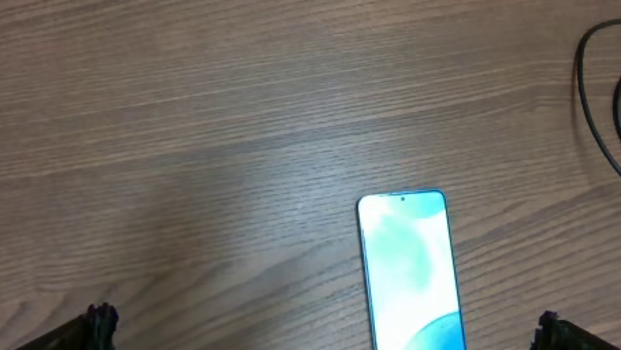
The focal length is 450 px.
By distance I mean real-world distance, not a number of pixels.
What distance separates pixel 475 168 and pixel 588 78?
0.151m

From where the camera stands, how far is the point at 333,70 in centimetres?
38.1

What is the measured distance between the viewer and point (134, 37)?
0.366 meters

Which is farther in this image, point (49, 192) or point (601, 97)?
point (601, 97)

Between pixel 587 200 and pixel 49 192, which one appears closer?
pixel 49 192

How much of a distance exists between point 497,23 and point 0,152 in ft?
1.409

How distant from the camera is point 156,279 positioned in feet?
1.114

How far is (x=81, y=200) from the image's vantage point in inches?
13.48

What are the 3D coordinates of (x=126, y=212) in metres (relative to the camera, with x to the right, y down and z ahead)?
(-0.140, 0.029, 0.345)

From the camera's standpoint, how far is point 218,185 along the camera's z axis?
0.356 metres

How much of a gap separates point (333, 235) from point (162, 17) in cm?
22.8

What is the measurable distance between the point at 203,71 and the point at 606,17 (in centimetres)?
38.9

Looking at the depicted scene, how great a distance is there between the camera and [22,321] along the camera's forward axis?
325 millimetres

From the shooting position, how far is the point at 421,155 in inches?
14.93

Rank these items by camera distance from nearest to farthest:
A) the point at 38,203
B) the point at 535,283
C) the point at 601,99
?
the point at 38,203, the point at 535,283, the point at 601,99

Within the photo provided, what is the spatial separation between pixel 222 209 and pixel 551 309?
0.292 metres

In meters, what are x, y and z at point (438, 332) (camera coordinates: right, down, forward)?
(0.103, 0.127, 0.349)

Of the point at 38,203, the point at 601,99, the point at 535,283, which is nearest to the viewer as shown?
the point at 38,203

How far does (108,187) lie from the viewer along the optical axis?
34.6 cm

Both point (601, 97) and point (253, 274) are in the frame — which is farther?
point (601, 97)

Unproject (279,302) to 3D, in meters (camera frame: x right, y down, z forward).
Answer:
(-0.024, 0.100, 0.347)

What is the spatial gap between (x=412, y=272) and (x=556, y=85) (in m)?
0.225

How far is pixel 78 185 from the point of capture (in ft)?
1.128
